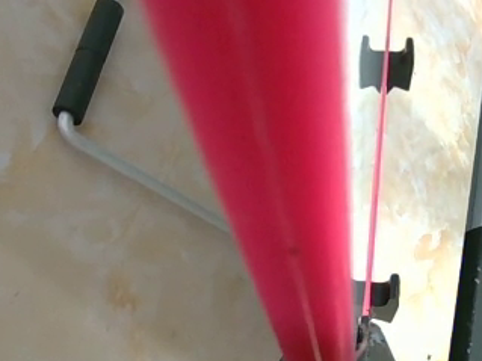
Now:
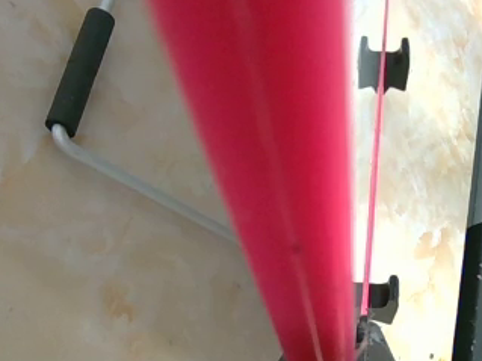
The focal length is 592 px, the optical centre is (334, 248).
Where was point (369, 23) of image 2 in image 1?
[370, 25]
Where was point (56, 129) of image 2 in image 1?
[63, 116]
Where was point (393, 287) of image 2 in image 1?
[394, 286]
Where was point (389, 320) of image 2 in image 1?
[389, 319]
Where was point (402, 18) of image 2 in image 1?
[406, 20]
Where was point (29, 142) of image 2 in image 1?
[38, 128]
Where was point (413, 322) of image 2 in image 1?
[412, 323]
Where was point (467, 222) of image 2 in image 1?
[466, 226]
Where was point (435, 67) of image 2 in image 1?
[438, 70]
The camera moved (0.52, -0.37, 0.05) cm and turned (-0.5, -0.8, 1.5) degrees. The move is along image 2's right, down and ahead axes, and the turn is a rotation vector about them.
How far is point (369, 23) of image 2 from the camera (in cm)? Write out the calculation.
Same point in image 1: (370, 25)
Lens distortion: small
Without the rotation = (370, 25) rotated by (0.5, 0.8, -1.5) degrees = (372, 18)
Shift in y = 18 − 23 = -5 px, too small to triangulate
Depth ≈ 37.2 cm
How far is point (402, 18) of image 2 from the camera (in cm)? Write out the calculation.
Same point in image 1: (406, 20)
Lens distortion: small
Without the rotation = (406, 20) rotated by (0.5, 0.8, -1.5) degrees = (409, 12)
Shift in x = 409 − 402 = 7 px, too small to triangulate
Depth ≈ 40.9 cm
